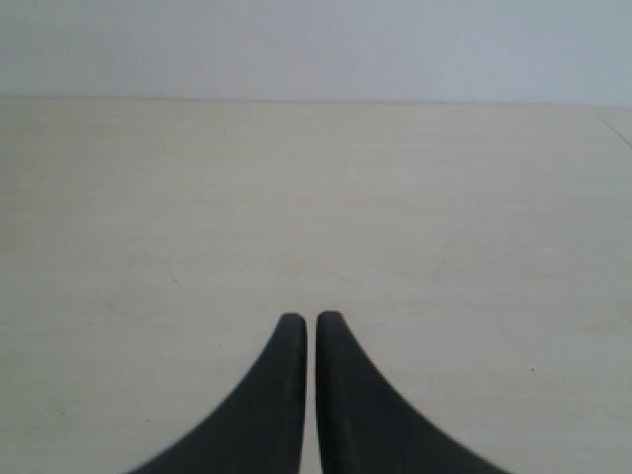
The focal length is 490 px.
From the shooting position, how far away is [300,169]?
0.510 m

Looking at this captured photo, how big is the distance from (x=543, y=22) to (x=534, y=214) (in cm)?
29.2

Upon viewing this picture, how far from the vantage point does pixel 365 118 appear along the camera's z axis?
61.8 centimetres

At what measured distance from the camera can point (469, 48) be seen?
61.9 centimetres

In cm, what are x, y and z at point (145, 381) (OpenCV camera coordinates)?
(-10.3, 10.1, 29.9)

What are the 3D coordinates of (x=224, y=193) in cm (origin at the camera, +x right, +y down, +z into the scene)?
(-8.7, -2.3, 47.2)

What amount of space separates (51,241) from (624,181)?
0.543 m

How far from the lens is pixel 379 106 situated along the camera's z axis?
64.8 cm

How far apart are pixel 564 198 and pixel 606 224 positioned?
46 mm

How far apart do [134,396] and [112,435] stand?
0.082 feet

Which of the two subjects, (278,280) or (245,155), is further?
(245,155)

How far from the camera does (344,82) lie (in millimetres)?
645

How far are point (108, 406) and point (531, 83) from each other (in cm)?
61.3

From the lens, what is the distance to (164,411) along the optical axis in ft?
0.928

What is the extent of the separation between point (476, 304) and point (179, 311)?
21.3cm

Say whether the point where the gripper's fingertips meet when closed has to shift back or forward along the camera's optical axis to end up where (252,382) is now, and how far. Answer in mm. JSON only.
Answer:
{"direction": "back", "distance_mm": 36}

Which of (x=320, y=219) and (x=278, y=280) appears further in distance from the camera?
(x=320, y=219)

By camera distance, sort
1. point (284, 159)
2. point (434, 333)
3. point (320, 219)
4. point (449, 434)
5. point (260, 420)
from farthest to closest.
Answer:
point (284, 159) > point (320, 219) > point (434, 333) > point (449, 434) > point (260, 420)

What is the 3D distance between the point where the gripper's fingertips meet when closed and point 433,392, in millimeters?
202

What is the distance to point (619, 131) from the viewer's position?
0.594 meters

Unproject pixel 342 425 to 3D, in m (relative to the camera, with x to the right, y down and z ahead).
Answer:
(0.004, 0.030, 0.071)

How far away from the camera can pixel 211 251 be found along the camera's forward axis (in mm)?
402

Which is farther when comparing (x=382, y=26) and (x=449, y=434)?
(x=382, y=26)

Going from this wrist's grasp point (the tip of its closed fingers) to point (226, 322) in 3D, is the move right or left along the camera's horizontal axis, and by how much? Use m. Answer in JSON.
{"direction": "left", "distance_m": 0.061}

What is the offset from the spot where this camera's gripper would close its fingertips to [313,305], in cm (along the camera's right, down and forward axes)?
(0.0, 3.3, 23.2)

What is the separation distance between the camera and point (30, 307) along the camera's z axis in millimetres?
350

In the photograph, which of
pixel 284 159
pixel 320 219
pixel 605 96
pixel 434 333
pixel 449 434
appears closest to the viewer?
pixel 449 434
